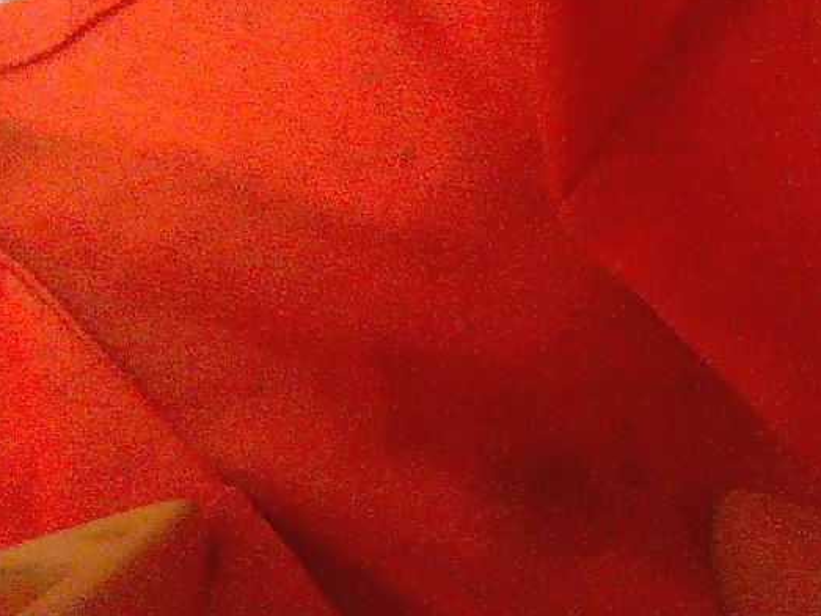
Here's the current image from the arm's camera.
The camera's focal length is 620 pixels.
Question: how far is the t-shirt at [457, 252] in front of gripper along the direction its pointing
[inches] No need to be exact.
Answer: Something like 1 in.

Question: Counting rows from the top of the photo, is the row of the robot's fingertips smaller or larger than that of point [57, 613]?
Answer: The row number is smaller for the robot's fingertips.

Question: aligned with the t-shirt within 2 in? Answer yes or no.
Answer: yes

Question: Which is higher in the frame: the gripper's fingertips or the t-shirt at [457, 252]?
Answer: In the frame, the t-shirt at [457, 252] appears higher than the gripper's fingertips.

